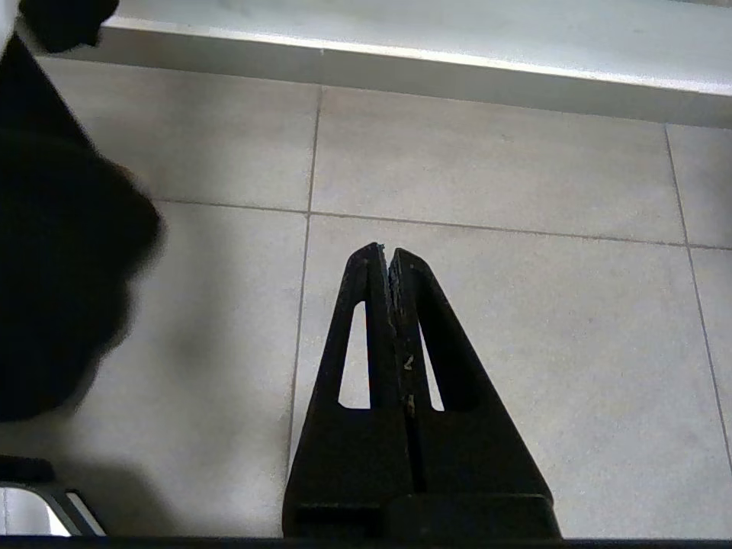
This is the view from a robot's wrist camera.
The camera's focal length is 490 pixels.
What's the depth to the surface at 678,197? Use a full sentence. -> Along the camera's viewing axis, the surface at 678,197 is 79 centimeters out.
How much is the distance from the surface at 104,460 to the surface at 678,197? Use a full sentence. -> A string stretched from the surface at 104,460 to the surface at 678,197 would measure 91 centimeters.
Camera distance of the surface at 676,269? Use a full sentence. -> From where the picture was taken, the surface at 676,269 is about 75 centimeters away.
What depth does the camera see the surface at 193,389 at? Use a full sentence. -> Relative to the camera, the surface at 193,389 sits at a depth of 62 centimeters.
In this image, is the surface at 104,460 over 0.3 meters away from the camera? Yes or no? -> yes
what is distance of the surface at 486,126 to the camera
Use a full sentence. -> Relative to the camera, the surface at 486,126 sits at a depth of 80 centimeters.
